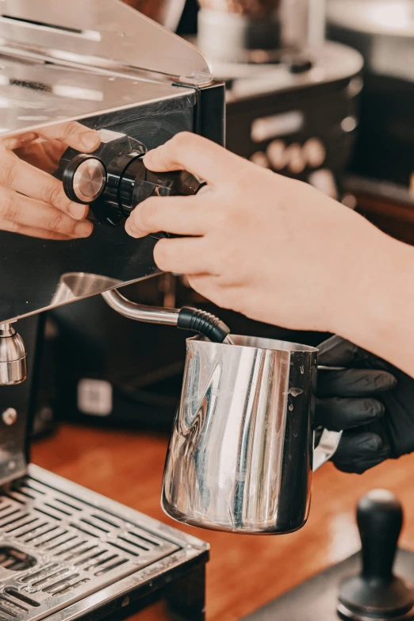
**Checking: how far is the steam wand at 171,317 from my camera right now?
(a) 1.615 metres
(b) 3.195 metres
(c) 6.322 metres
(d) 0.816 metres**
(d) 0.816 metres

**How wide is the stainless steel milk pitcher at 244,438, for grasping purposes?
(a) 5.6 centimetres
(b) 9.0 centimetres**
(b) 9.0 centimetres

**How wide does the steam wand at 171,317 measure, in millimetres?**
9 millimetres

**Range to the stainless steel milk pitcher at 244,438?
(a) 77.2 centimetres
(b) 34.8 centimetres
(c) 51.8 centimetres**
(a) 77.2 centimetres

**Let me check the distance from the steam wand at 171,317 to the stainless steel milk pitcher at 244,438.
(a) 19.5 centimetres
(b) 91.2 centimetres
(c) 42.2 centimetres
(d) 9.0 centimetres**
(d) 9.0 centimetres

